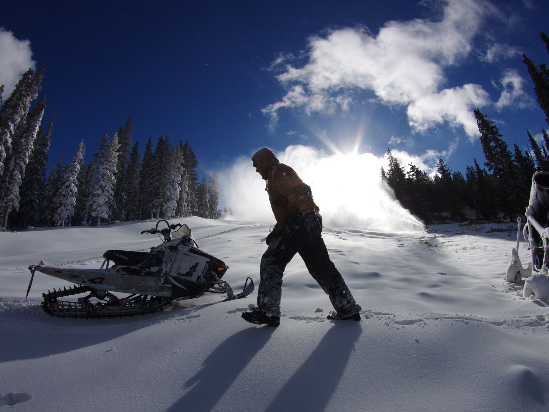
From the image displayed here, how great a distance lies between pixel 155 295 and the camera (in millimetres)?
3145

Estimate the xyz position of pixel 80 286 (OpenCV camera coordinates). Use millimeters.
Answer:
(-2199, 918, 3018)

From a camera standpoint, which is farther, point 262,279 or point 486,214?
point 486,214

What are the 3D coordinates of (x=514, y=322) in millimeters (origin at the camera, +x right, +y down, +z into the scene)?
(2154, 1046, 2293)

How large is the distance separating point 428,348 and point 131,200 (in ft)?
151

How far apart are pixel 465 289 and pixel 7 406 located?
4913 mm

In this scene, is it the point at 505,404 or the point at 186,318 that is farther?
the point at 186,318

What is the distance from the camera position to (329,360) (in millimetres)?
1746

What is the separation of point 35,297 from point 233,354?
144 inches

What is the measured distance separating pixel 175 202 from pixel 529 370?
39.2 meters

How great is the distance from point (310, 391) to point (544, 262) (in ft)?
13.0

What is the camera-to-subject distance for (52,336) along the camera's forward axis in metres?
2.30

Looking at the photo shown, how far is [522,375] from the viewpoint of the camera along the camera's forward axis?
1.41 metres

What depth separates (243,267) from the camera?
5900 millimetres

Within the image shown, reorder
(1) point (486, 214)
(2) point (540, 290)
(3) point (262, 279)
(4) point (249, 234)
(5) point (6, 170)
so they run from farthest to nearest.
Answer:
(1) point (486, 214) → (5) point (6, 170) → (4) point (249, 234) → (2) point (540, 290) → (3) point (262, 279)

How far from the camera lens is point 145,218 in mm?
43436

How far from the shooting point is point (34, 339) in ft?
7.25

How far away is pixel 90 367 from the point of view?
1.79 meters

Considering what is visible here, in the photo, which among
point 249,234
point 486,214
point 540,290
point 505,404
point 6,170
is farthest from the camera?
point 486,214

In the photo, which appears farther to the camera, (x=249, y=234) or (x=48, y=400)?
(x=249, y=234)

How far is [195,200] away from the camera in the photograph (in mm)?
50360

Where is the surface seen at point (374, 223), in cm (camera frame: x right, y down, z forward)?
(1060, 182, 2742)

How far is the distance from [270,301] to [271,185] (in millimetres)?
1172
